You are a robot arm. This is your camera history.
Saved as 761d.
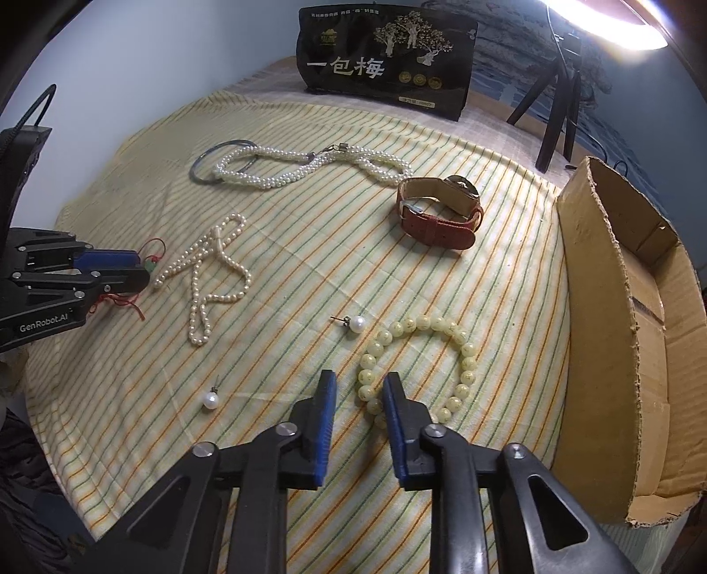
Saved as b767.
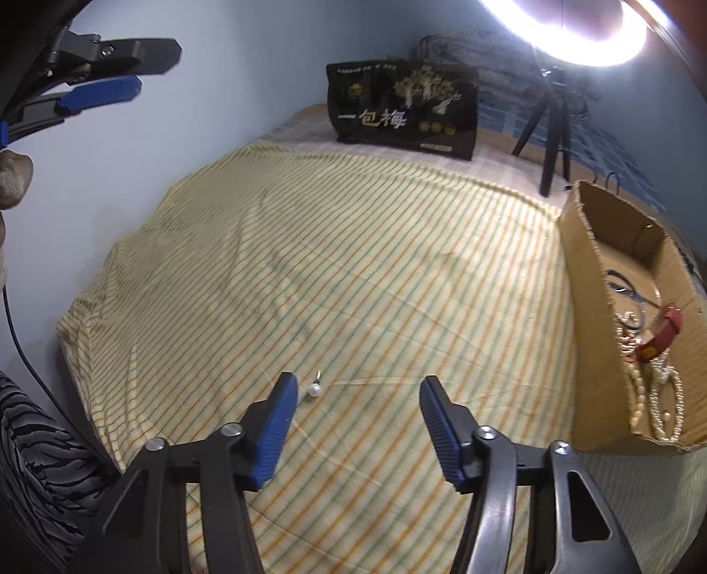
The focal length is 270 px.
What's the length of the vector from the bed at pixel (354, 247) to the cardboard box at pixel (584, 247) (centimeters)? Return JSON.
{"estimate_cm": 20.5}
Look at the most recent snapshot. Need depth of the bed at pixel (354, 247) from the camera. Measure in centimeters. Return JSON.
{"estimate_cm": 24.4}
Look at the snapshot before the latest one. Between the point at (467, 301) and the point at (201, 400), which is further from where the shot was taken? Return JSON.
{"estimate": "point at (467, 301)"}
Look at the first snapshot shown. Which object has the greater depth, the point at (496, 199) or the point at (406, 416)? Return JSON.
{"estimate": "point at (496, 199)"}
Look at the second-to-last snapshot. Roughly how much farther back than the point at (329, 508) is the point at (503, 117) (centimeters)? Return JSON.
{"estimate_cm": 20.0}
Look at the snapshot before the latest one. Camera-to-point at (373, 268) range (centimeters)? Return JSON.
{"estimate_cm": 15.5}
